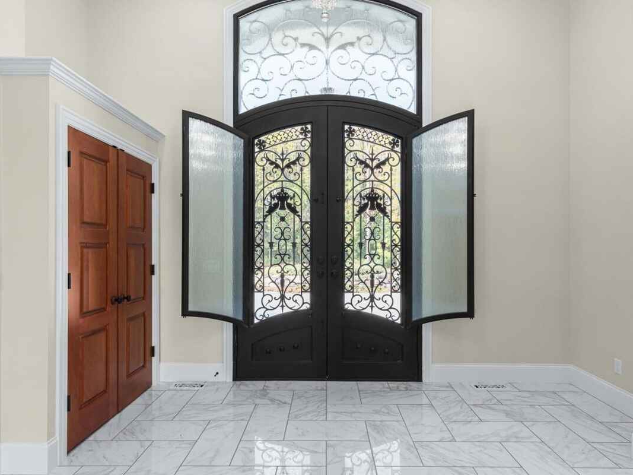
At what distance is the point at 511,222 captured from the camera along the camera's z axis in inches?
169

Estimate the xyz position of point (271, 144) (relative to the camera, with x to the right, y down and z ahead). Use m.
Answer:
(-0.43, -0.89, 4.40)

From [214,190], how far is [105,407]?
1.93 m

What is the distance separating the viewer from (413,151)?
416 centimetres

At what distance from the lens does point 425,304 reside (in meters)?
4.14

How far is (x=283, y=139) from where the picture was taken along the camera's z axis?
439 cm

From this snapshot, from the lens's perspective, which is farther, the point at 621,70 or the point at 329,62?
the point at 329,62

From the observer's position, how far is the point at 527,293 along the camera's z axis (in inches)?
170

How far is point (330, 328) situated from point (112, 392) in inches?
75.4

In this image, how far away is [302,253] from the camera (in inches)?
172

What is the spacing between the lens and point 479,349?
4.32 m

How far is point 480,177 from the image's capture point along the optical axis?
432cm

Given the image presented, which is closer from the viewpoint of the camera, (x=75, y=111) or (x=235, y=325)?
(x=75, y=111)

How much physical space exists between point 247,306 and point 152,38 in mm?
2690

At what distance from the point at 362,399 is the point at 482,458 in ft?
4.06

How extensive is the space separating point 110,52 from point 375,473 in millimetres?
4261

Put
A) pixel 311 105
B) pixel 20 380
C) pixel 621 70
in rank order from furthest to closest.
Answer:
pixel 311 105 > pixel 621 70 > pixel 20 380

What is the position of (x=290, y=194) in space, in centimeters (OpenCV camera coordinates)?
(-25, -41, 437)

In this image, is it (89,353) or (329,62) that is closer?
(89,353)

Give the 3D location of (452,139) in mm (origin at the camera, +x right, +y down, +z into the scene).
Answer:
(1211, -874, 4072)

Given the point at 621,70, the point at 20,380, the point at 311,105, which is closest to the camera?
the point at 20,380

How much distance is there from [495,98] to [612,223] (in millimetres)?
1541

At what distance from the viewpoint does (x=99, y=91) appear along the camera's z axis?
125 inches
